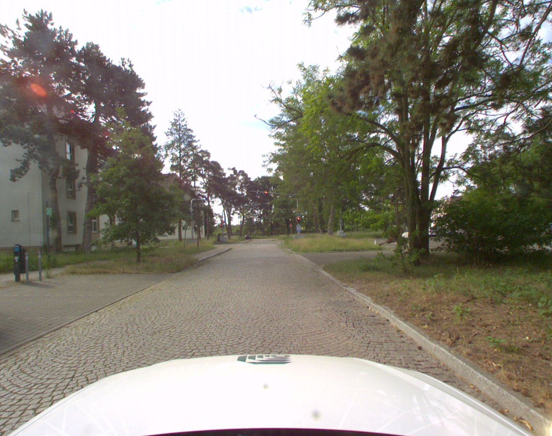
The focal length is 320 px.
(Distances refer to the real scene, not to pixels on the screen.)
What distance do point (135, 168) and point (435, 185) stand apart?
13865 mm

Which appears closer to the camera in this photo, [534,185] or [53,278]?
[534,185]

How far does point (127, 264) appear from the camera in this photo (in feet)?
54.4

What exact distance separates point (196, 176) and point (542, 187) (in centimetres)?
5272

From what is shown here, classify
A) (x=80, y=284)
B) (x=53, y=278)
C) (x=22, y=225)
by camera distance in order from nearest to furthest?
(x=80, y=284) < (x=53, y=278) < (x=22, y=225)

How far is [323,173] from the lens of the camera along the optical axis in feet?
48.9

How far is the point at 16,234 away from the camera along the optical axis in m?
26.2

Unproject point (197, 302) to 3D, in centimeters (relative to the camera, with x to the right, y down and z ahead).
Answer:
(-182, 191, 727)

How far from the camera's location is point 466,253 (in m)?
10.8

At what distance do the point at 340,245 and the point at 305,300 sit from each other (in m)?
19.0

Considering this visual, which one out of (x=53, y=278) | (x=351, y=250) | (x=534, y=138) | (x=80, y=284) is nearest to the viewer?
(x=534, y=138)

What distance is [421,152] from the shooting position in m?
11.6

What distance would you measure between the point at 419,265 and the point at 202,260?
12885 mm

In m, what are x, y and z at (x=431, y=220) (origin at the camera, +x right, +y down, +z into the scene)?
(5.71, 0.10, 12.31)

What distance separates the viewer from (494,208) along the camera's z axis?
34.8 feet

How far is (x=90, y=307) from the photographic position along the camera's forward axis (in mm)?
7452

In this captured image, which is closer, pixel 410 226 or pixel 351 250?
pixel 410 226

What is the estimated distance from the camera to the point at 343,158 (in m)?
12.8

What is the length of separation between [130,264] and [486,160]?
1522 centimetres

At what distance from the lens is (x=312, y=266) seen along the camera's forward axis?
1518cm

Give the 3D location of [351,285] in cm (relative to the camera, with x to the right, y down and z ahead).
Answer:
(198, 178, 865)

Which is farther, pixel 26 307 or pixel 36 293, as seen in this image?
pixel 36 293

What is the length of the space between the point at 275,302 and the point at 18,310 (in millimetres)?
6001
